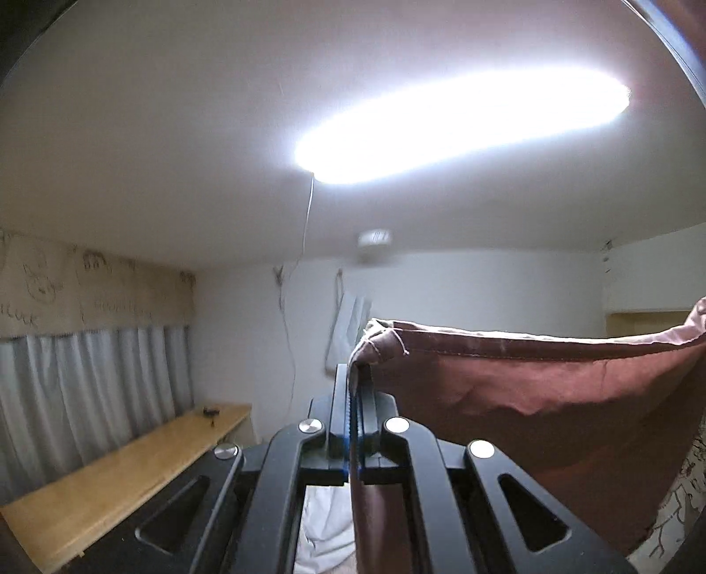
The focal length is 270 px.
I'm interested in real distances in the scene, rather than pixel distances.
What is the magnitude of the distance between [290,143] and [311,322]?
0.85 meters

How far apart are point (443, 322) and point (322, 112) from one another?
0.97 meters

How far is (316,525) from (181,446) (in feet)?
1.65

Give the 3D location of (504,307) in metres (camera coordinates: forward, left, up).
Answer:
(1.077, -0.697, -0.028)

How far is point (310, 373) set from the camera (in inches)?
43.83

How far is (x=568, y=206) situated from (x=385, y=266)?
29.28 inches

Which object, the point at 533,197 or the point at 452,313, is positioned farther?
the point at 452,313

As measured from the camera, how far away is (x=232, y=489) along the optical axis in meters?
0.05

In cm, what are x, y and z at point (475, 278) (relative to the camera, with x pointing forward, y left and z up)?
(108.5, -54.6, 9.7)

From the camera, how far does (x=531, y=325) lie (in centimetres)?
106.6

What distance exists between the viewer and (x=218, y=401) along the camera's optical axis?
1.12 metres

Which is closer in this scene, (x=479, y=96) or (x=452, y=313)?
(x=479, y=96)

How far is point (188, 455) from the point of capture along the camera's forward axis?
0.62 metres

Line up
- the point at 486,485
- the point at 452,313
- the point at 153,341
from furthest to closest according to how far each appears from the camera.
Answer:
the point at 452,313 → the point at 153,341 → the point at 486,485

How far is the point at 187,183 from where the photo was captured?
0.38 meters

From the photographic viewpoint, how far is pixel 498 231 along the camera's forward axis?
794mm

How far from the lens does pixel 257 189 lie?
0.46m

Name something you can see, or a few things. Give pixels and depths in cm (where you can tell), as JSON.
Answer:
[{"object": "long wooden bench", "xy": [118, 476]}, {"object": "bright ceiling lamp", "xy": [463, 123], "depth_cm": 28.7}, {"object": "dark red-brown garment", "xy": [529, 397]}]
